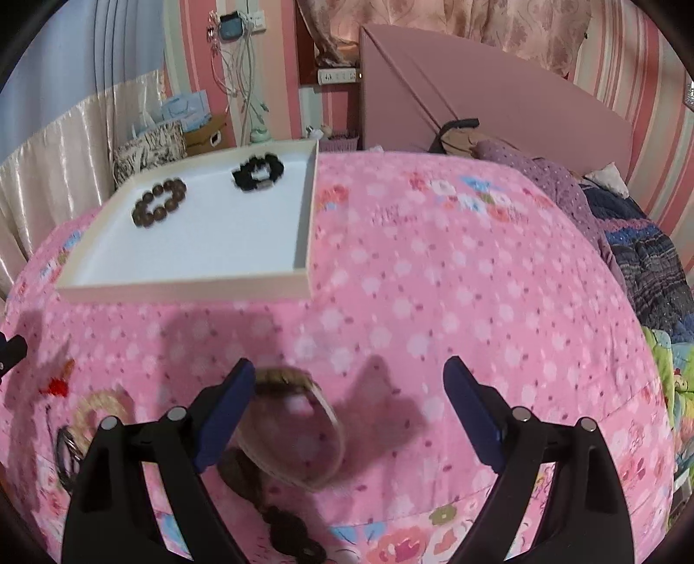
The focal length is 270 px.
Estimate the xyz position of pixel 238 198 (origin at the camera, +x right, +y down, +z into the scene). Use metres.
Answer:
(-0.132, -0.105, 0.295)

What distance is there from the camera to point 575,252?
24.1cm

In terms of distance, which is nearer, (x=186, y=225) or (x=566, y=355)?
(x=566, y=355)

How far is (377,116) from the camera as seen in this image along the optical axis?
834mm

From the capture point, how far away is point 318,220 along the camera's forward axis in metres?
0.262

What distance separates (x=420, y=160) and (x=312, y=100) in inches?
31.71

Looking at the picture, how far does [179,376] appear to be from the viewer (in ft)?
0.531

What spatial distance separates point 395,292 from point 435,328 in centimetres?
4.2

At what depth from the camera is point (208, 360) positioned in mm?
172

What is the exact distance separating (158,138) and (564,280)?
36.52 inches

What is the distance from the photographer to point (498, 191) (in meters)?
0.311

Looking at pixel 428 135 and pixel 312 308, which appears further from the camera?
pixel 428 135

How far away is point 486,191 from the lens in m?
0.307

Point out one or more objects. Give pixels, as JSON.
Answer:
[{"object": "dark knotted tassel", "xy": [287, 528]}]

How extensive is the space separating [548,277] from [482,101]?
1.007 meters

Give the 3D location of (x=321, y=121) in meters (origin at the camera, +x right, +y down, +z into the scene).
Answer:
(-0.108, -0.675, 0.955)

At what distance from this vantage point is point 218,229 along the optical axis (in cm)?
26.0

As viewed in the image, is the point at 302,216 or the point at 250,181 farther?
the point at 250,181
